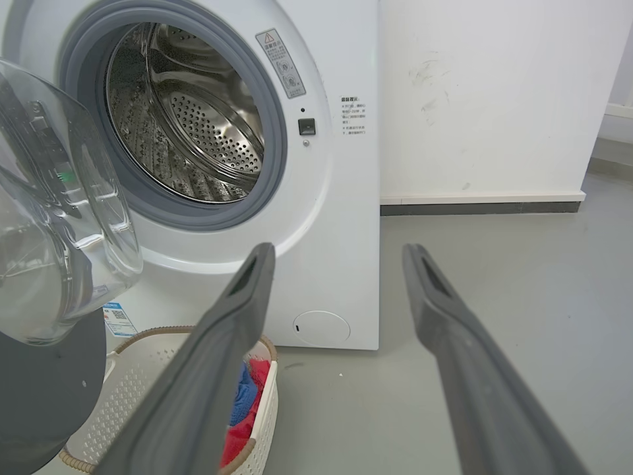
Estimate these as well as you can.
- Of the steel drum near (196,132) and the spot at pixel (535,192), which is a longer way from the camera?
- The spot at pixel (535,192)
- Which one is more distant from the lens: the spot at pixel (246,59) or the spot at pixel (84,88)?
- The spot at pixel (84,88)
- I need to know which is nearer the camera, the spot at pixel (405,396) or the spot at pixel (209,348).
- The spot at pixel (209,348)
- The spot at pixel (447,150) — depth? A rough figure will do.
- 1004mm
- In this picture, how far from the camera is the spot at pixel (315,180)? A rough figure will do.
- 482mm
